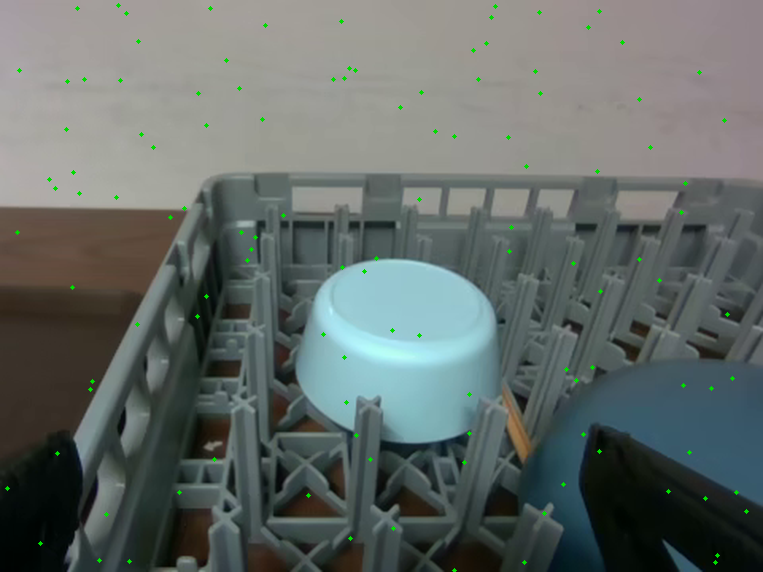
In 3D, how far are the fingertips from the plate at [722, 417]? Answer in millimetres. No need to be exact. 198 mm
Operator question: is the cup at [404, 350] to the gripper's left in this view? nope
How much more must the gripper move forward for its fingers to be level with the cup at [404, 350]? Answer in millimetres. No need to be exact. 136 mm
